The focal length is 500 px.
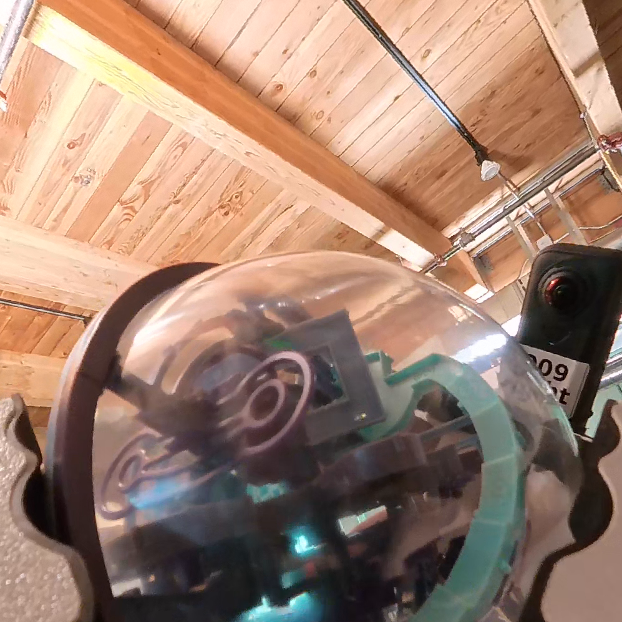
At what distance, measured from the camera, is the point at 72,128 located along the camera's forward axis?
101.21 inches

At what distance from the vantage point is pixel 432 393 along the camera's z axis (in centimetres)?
12.2

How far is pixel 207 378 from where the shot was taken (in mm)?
117

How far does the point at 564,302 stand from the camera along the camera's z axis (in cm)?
25.2

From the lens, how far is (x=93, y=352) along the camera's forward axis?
0.373ft

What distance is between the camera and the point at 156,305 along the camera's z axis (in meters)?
0.131

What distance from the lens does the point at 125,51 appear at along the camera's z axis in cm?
204.2

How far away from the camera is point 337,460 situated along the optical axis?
10.7cm
